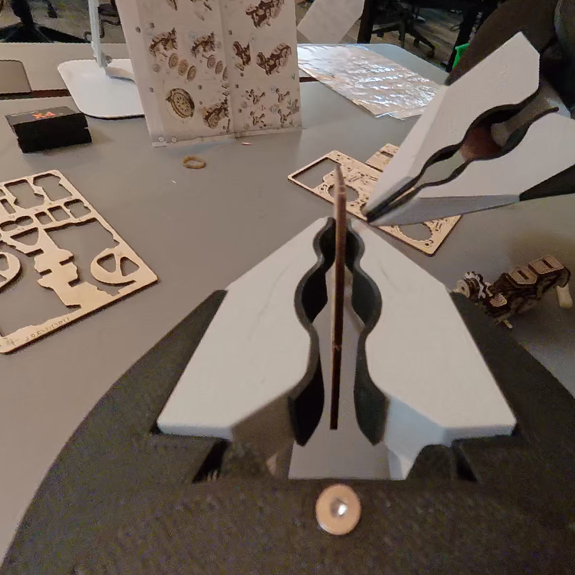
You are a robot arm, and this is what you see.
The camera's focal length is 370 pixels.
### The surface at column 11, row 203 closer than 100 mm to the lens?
No.

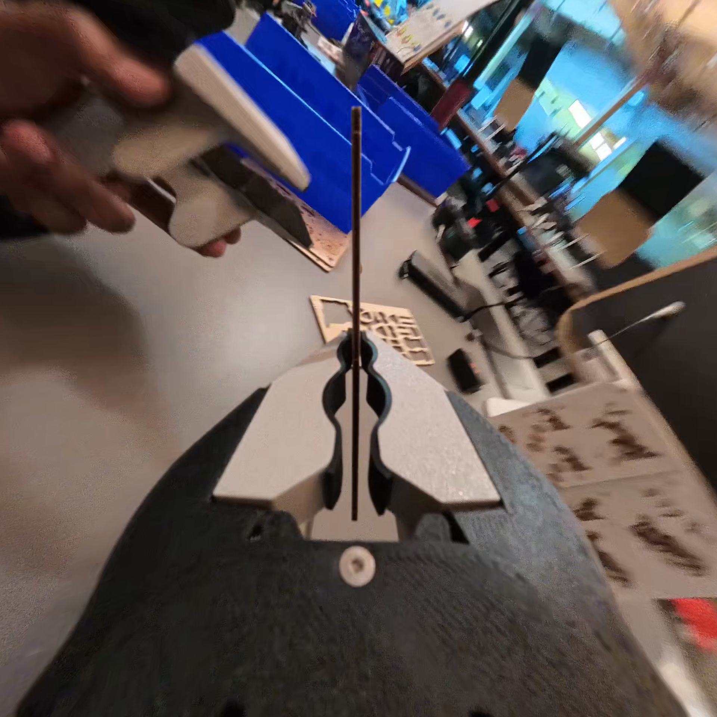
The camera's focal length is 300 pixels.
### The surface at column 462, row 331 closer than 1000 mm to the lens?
Yes.

